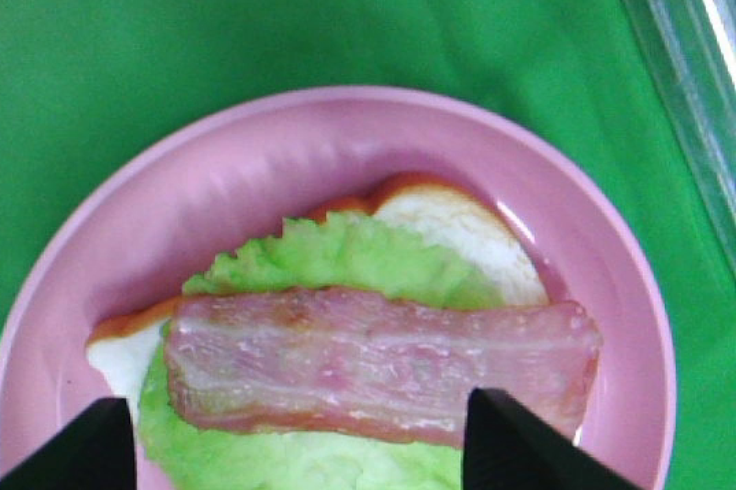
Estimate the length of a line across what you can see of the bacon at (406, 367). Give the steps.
Real size ≈ 12.8 cm
Endpoints: (164, 353), (592, 379)
Size in pixels = sqrt((592 - 164)^2 + (379 - 353)^2) = 429 px
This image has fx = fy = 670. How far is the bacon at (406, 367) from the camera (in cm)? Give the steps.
Distance from the camera = focal length * real size / size in pixels = 670 * 12.8 / 429 = 20.0 cm
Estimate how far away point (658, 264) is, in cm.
24.2
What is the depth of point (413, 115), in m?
0.196
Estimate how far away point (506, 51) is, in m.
0.223
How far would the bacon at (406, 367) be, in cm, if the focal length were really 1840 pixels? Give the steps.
Distance from the camera = focal length * real size / size in pixels = 1840 * 12.8 / 429 = 54.9 cm
